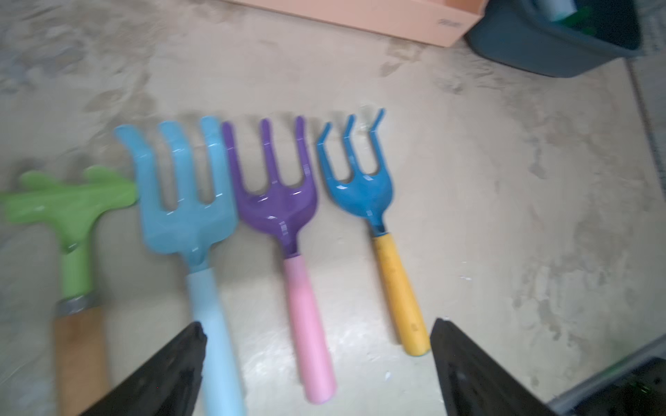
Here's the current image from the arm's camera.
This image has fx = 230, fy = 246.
Query: From the fingertips, how far forward (along the gripper axis) is the wooden handle seen at (82, 373)? Use a full sentence.
Result: In the gripper's forward direction, the gap from the tips to the wooden handle seen at (82, 373) measures 16 mm.
Query: Along the gripper's forward direction, how far do the fingertips have left to the pink handle seen at (315, 366)? Use a full sentence.
Result: The axial distance from the jaws to the pink handle seen at (315, 366) is 40 mm.
Query: Give the two-axis move, ignoring depth, that centers the gripper on the wooden handle seen at (82, 373). Use a full sentence.
Result: To aim the arm at the wooden handle seen at (82, 373), jog it 140 mm left and 57 mm down.
